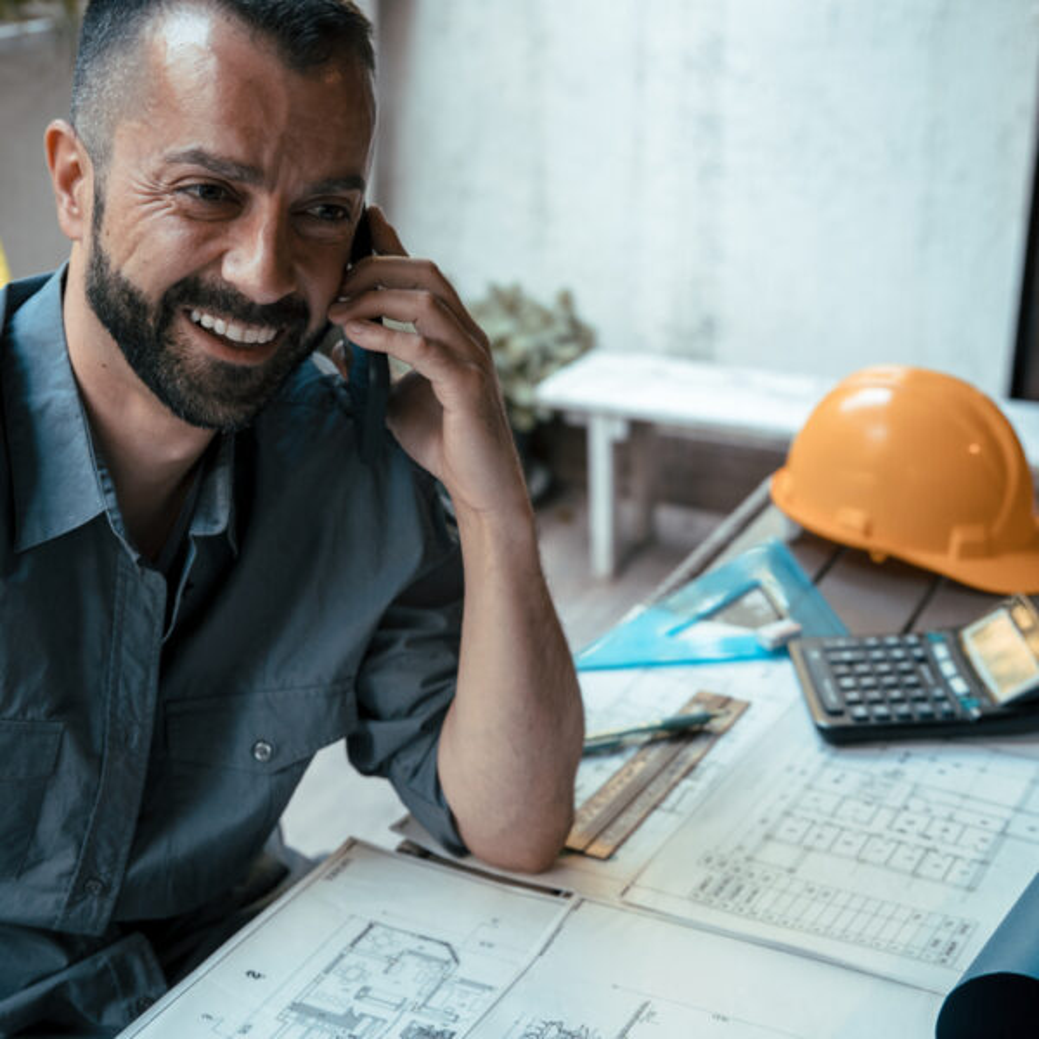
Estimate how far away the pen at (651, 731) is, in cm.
140.8
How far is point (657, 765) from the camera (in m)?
1.329
